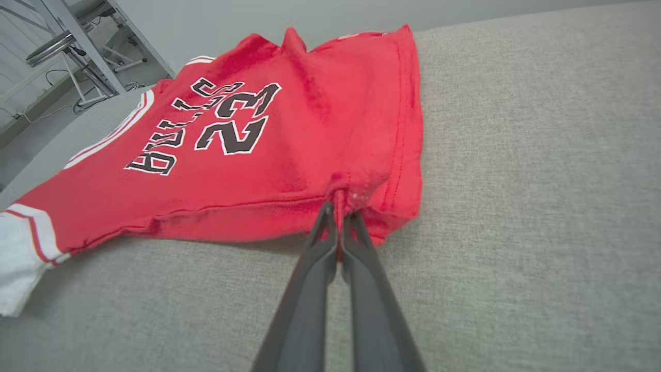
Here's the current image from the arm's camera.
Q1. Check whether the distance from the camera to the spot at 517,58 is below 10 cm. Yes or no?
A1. no

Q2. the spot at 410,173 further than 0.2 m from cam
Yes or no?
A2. no

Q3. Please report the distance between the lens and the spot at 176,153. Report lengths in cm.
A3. Looks like 25.4 cm.

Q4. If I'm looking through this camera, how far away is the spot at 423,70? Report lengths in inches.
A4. About 9.0 in from the camera.

